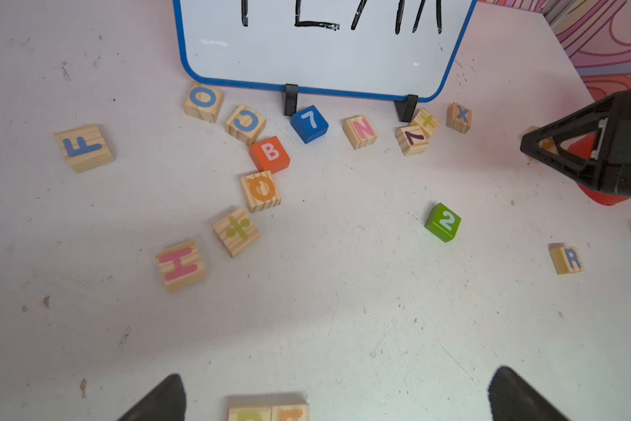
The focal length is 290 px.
Query: Compute the lateral displacement of the blue cube at <308, 122> from the center of the fingertips. Use a full sentence.
Result: The horizontal offset in the image from the tool tip to the blue cube at <308, 122> is 0.017 m left.
Query: Which way, and how far, should the hand shift sideways to be centered on the block at <84, 149>? Use a full sentence.
Result: With respect to the gripper tips, the lateral displacement of the block at <84, 149> is 0.194 m left.
Query: Give me the side offset to the green cube at <442, 224>, measured from the fingertips. Use a full sentence.
Result: Taken left-right from the claw, the green cube at <442, 224> is located 0.127 m right.
Query: wrist cam: the blue cube at <308, 122> above or below the jaws' center line, how far
Use a full sentence.
Result: In the wrist view, the vertical jog that puts the tool tip in line with the blue cube at <308, 122> is 0.039 m up.
Query: How far must you still advance to be level with the blue cube at <308, 122>? Use a full sentence.
Result: The blue cube at <308, 122> lies ahead of the gripper tips, along the gripper axis, by 0.262 m.
